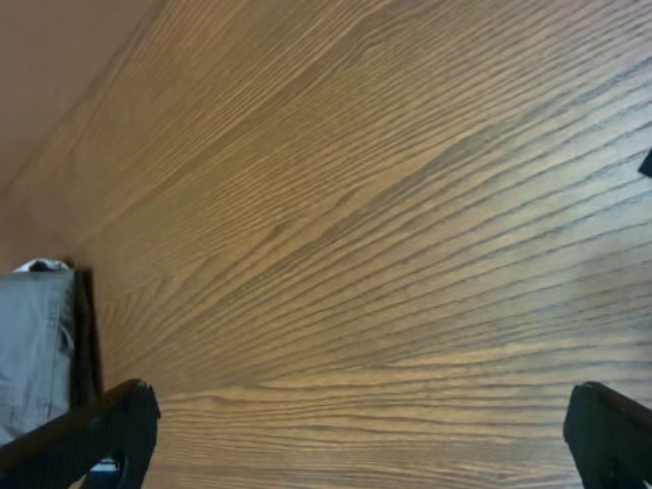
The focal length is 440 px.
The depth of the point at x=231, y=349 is 40.2 cm.
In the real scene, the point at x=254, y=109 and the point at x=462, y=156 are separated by 18.4 cm, point to point.
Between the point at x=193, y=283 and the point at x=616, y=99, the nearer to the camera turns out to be the point at x=616, y=99.
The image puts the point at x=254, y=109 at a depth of 35.9 cm.
